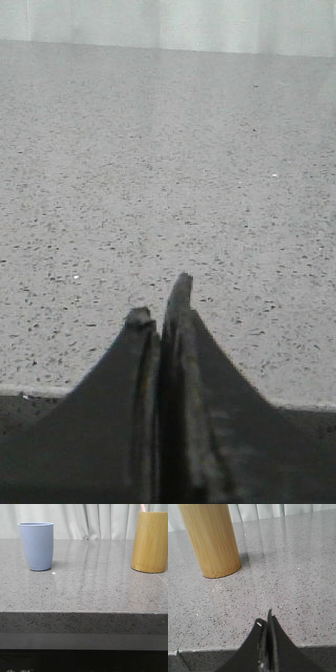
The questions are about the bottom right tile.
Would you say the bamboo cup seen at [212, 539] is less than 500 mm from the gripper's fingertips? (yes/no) yes
